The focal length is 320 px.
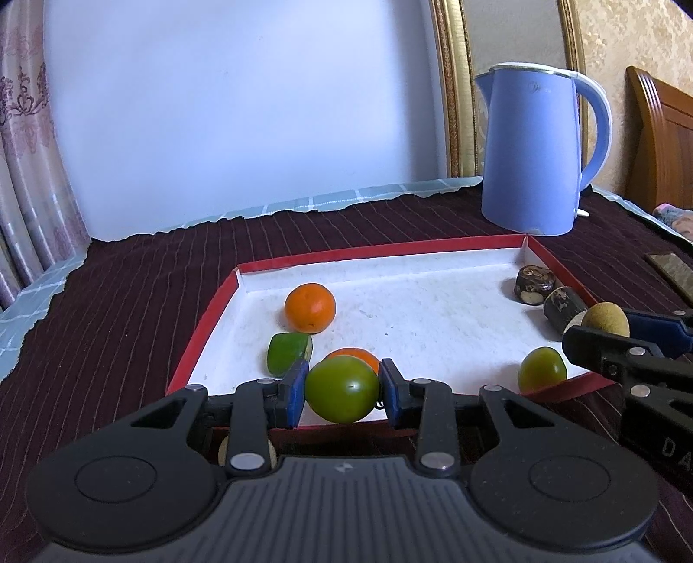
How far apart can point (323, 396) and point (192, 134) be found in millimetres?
902

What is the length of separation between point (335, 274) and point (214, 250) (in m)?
0.232

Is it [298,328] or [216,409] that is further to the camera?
[298,328]

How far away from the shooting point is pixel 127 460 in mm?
52

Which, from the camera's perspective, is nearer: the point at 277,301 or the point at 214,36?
the point at 277,301

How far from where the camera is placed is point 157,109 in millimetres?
719

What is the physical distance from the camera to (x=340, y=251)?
0.324m

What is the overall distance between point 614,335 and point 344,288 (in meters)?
0.255

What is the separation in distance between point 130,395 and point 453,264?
0.340 metres

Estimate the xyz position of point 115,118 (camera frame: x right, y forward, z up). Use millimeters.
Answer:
(-706, 713, 528)

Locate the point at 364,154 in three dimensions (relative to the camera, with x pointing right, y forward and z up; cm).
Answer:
(5.3, 80.9, 35.4)

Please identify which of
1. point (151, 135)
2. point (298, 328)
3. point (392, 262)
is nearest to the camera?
point (298, 328)

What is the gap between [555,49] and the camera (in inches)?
20.17

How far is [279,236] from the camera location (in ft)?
1.536

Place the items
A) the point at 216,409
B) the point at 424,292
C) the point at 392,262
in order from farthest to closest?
the point at 392,262 → the point at 424,292 → the point at 216,409

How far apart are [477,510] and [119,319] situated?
0.424 metres

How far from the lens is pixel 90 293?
0.411 metres

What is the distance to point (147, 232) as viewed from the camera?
0.926m

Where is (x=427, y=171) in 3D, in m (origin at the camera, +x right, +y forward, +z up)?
(0.228, 0.825, 0.318)

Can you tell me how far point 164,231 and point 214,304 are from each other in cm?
42.0

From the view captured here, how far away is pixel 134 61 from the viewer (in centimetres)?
62.2

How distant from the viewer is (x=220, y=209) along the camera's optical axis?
0.893 m
